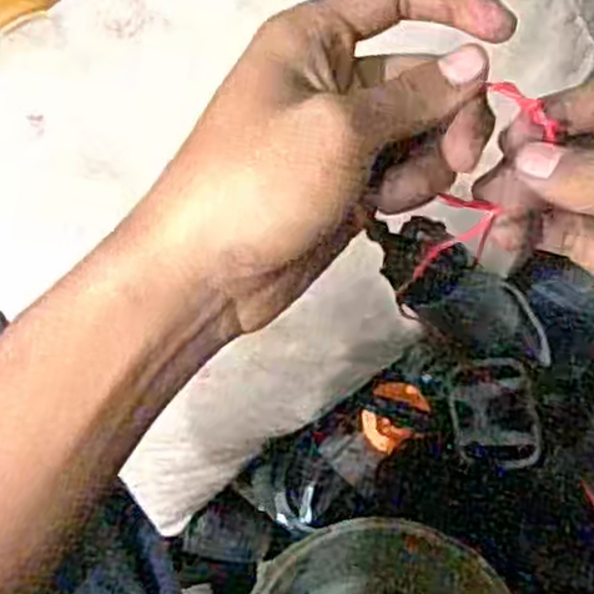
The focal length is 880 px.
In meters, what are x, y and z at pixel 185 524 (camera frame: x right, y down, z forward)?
(-0.085, 0.175, 0.702)

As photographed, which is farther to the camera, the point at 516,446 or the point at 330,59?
the point at 516,446

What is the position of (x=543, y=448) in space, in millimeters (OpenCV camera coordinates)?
(202, 123, 723)

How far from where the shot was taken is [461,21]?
0.948 feet

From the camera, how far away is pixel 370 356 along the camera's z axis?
65.2 cm

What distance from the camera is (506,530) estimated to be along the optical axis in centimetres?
72.2

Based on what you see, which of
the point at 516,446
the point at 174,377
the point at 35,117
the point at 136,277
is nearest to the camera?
the point at 136,277

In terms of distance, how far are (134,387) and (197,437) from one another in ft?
1.233

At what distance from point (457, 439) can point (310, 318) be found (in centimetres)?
20.6

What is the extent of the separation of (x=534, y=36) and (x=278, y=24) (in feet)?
1.120

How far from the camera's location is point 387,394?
2.486 ft

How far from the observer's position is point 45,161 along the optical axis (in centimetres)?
59.3

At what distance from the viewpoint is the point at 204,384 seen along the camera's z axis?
0.618m

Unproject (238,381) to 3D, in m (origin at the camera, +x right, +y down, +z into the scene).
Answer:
(-0.040, 0.058, 0.627)

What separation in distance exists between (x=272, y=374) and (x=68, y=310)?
37.0cm

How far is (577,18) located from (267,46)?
386 millimetres

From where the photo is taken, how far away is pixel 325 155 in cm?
25.3

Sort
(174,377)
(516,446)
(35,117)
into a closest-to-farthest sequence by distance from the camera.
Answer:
(174,377) → (35,117) → (516,446)

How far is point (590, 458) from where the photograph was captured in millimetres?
708

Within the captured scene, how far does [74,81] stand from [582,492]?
0.496 metres

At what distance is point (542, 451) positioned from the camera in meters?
0.723

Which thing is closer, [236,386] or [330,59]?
[330,59]

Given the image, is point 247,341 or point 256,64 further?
point 247,341
